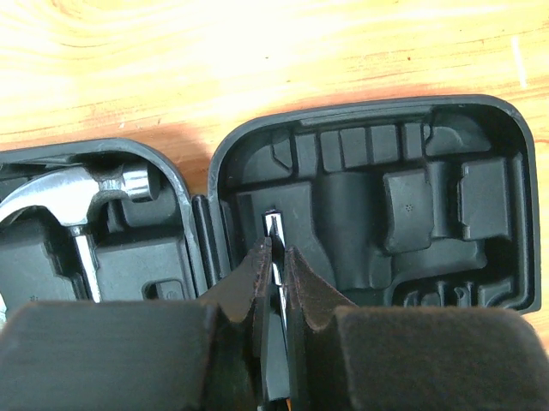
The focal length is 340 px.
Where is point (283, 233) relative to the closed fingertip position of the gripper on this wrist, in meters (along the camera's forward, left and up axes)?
(0.005, -0.002, 0.007)

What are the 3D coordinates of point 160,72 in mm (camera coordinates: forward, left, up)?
(156, 56, 64)

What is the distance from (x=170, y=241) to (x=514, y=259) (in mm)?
162

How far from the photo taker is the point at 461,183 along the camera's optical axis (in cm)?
15.2

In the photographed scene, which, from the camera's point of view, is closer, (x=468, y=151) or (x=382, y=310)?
(x=382, y=310)

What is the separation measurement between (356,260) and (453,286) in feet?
0.170

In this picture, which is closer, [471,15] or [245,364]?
[245,364]

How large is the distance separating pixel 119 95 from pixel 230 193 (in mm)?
70

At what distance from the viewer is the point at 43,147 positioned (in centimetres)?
12.9

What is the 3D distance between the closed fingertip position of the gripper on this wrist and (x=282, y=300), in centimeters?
2.5

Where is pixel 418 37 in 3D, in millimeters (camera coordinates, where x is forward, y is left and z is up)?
(164, -68, 85)

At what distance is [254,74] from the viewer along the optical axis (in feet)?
0.525

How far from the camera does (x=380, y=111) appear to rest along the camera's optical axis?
0.139 meters

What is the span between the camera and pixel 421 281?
0.172 meters

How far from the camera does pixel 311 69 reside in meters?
0.162

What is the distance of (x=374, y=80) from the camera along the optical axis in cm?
16.6

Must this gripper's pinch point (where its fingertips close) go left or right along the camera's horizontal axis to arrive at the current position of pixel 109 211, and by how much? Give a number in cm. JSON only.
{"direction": "left", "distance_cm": 7.9}

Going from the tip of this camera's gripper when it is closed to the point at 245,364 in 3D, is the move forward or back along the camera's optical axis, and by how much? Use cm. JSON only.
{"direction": "back", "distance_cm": 9.6}

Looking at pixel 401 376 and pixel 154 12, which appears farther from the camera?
pixel 154 12

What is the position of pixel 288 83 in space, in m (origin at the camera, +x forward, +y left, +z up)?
(0.162, -0.004, 0.061)

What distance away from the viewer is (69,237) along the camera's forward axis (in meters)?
0.151

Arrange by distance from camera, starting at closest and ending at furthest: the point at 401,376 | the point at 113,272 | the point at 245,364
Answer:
the point at 401,376
the point at 245,364
the point at 113,272

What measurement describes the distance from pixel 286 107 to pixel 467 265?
124 mm

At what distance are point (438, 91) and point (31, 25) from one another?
0.194 m

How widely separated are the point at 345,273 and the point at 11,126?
0.172 meters

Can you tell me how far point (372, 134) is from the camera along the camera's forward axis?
0.160 m

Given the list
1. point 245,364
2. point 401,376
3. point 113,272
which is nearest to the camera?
point 401,376
